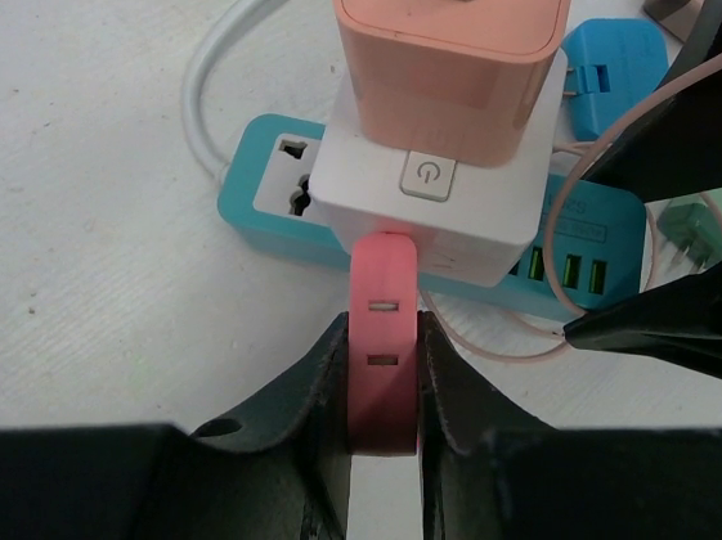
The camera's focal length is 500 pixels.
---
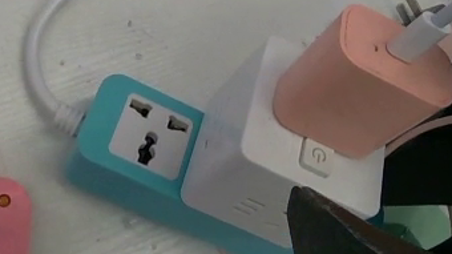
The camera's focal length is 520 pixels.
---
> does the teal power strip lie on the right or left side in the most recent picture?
left
